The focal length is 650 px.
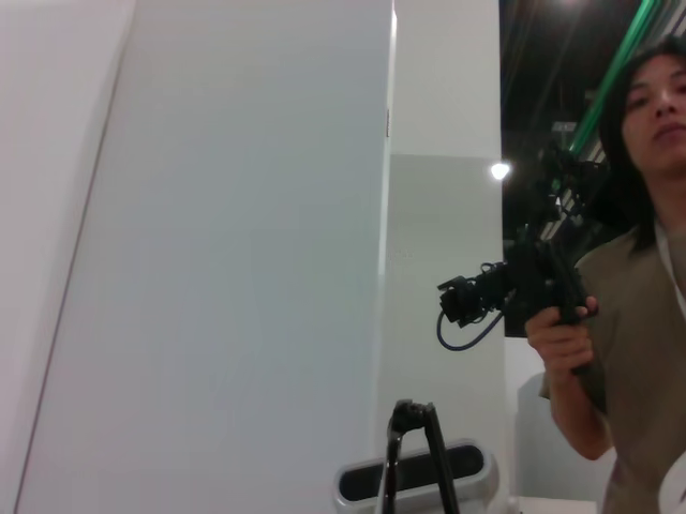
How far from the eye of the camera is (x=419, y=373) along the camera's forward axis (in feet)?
5.681

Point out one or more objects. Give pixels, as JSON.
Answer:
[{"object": "glasses", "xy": [413, 411]}]

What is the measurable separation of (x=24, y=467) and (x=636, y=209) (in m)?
0.887

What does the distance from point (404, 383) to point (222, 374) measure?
1025 mm

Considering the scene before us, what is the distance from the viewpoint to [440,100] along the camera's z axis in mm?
2099

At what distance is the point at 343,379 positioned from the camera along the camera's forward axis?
0.756m

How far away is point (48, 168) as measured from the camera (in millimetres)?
764

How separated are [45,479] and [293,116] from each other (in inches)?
21.13

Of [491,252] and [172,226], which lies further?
[491,252]

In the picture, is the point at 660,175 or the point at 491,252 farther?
the point at 491,252

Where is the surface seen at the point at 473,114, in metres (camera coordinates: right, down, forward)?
(0.434, -0.463, 2.072)

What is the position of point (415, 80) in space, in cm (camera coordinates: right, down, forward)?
(25.8, -58.5, 213.3)

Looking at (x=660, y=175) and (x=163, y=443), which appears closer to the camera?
(x=163, y=443)

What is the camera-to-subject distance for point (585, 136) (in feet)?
13.166

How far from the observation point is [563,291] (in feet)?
2.523

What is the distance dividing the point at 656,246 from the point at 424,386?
0.895 metres

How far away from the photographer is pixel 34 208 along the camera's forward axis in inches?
29.08

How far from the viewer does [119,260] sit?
0.822 metres
